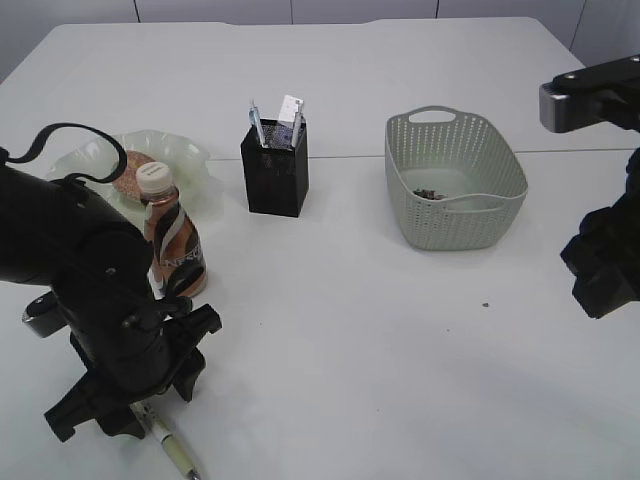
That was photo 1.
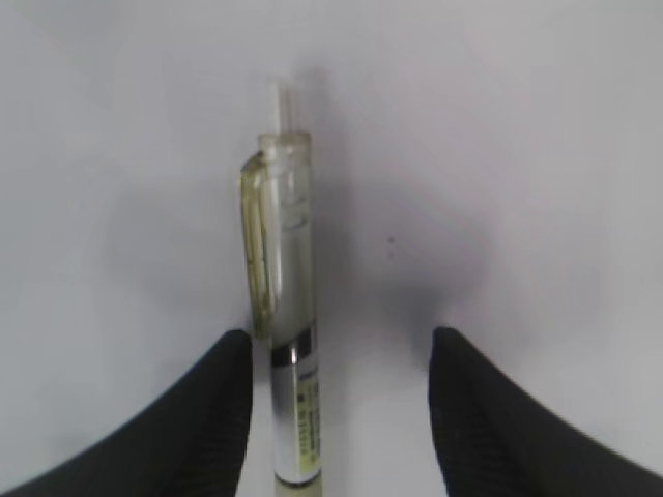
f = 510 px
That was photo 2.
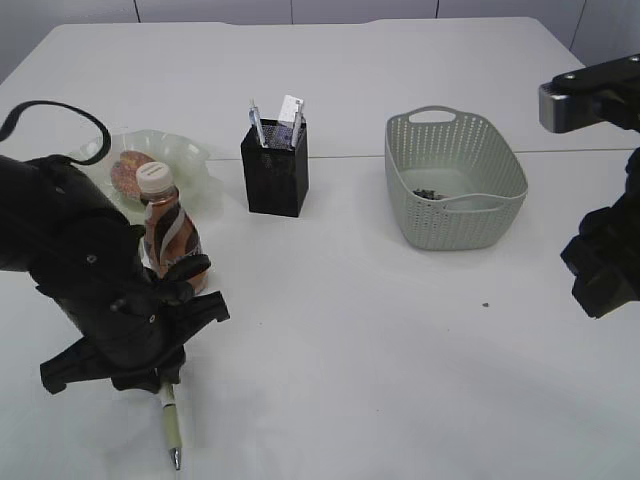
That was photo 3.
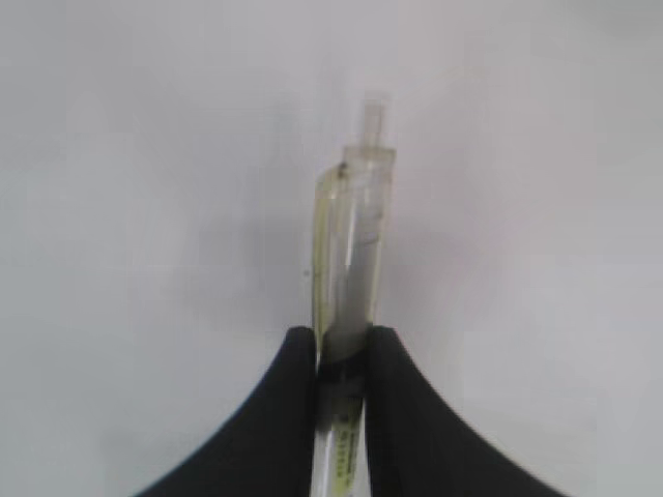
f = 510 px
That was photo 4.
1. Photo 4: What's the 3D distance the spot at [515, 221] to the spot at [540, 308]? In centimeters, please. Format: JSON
{"result_cm": 2.7}
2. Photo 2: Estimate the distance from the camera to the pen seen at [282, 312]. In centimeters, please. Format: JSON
{"result_cm": 11.1}
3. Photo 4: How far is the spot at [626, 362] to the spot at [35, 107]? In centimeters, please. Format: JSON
{"result_cm": 17.2}
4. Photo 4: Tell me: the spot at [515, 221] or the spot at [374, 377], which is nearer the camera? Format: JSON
{"result": "spot at [374, 377]"}
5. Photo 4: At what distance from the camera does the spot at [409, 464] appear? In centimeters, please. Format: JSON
{"result_cm": 6.8}
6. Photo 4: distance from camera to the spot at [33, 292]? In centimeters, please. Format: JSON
{"result_cm": 13.3}
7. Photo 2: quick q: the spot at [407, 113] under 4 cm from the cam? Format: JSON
{"result": false}
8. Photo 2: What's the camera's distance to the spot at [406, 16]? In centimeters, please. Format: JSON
{"result_cm": 10.4}
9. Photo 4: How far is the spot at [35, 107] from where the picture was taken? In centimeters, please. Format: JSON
{"result_cm": 12.3}
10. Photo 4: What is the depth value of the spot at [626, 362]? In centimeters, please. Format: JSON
{"result_cm": 14.9}
